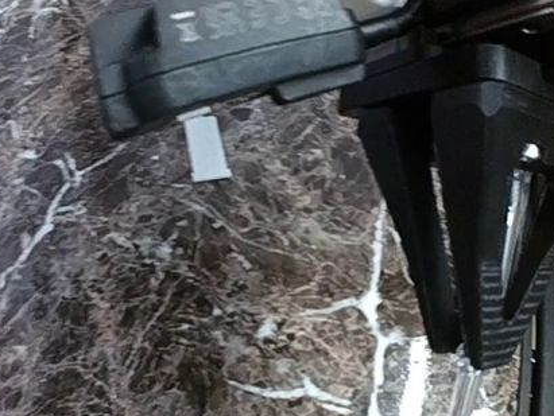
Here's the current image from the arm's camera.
greater camera distance (the spot at [405, 210], the spot at [181, 357]): The spot at [181, 357]
the spot at [42, 350] depth (from camera): 9.4 inches
straight-line distance the spot at [166, 376] to the spot at [405, 210]: 7.0 inches
